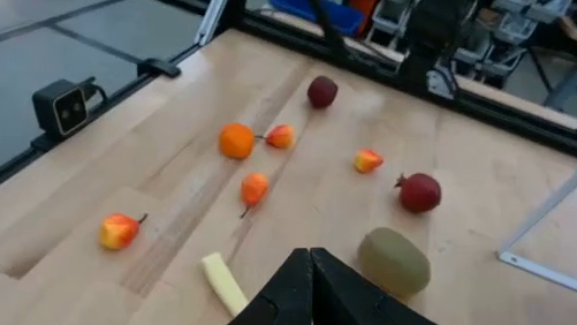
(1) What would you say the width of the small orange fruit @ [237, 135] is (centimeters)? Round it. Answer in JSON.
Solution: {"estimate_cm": 4}
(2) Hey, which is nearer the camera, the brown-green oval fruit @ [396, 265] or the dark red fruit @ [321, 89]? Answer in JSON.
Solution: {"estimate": "brown-green oval fruit"}
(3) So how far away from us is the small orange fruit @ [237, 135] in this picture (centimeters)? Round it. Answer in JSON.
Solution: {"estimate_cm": 44}
